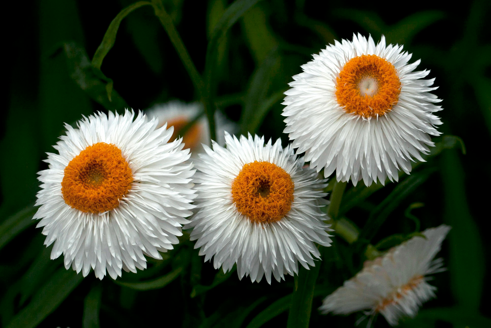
Before the grasp: does the white strawflower @ [114, 194] fit within a 20 millimetres grip aperture?

No.

Estimate the ring of orange florets @ [96, 179]'s real width, not how big it looks in the image. Answer in mm. Just the number.

21

Looking at the picture, what's the actual width of the green stem @ [336, 199], in mm? Just the number.

3

Could you work out the distance between the white strawflower @ [114, 194] and the green stem @ [336, 199], in mm? Just the number.

71

